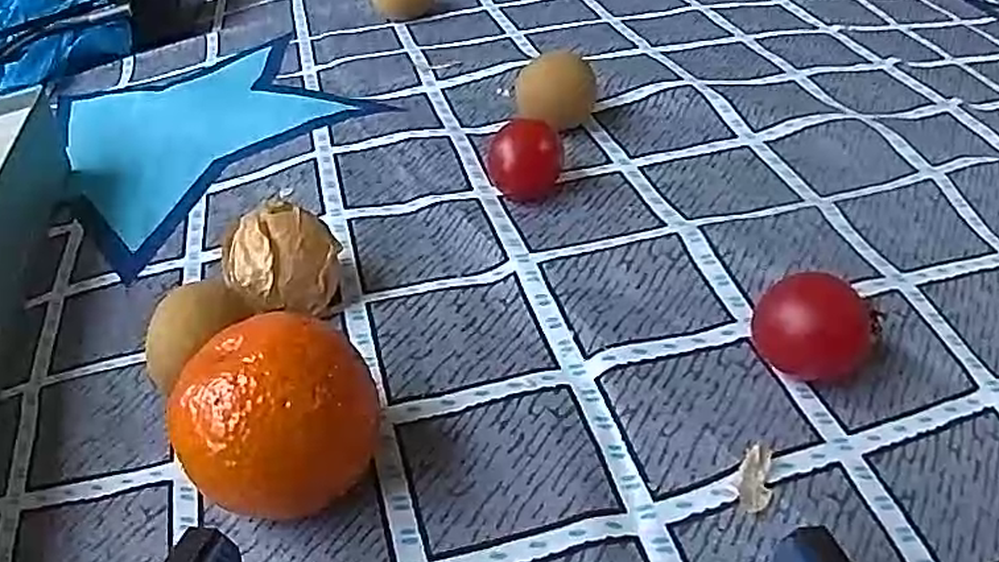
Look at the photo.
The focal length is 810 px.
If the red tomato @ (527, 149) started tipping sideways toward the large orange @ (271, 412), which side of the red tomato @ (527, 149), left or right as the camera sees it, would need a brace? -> left
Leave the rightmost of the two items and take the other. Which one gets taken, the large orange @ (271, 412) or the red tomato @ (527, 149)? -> the large orange
